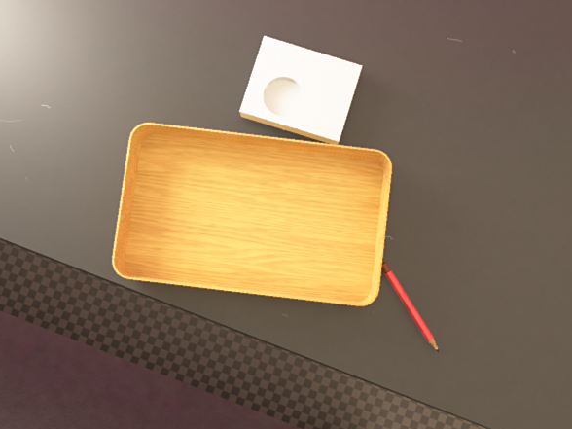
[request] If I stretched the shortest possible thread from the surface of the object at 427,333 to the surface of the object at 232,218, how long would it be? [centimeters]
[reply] 0.4 cm.
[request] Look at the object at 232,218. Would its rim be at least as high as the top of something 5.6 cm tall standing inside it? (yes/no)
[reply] No.
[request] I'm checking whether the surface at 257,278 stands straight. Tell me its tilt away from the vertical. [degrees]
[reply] 90 degrees.
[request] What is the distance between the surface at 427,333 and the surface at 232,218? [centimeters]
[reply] 22.8 cm.
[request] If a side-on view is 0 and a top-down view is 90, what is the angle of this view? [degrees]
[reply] 84 degrees.
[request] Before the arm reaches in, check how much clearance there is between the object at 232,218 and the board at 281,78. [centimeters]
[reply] 0.8 cm.
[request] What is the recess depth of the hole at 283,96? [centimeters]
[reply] 1.0 cm.
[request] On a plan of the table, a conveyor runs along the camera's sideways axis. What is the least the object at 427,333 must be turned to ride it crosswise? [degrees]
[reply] 33 degrees.
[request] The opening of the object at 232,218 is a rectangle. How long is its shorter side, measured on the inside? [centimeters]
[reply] 14.9 cm.
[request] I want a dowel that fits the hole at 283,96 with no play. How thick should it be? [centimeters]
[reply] 4.1 cm.
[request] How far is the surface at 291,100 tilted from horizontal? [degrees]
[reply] 0 degrees.
